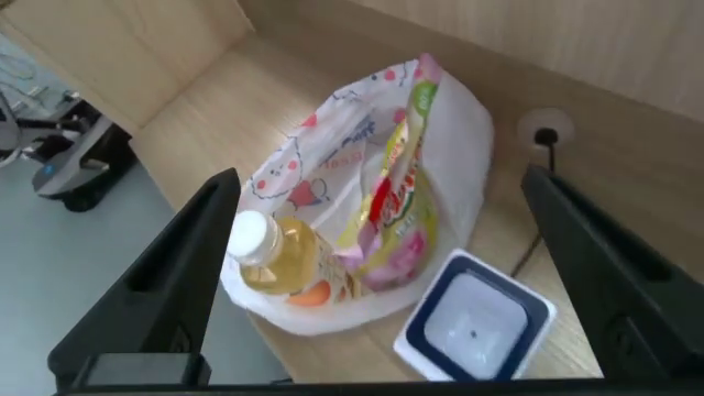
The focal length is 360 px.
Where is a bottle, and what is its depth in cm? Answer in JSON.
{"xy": [292, 270], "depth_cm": 29.0}
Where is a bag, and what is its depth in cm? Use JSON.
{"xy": [311, 185], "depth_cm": 44.1}
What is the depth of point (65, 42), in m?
0.544
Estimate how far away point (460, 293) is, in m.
0.332
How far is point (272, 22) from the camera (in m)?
0.698
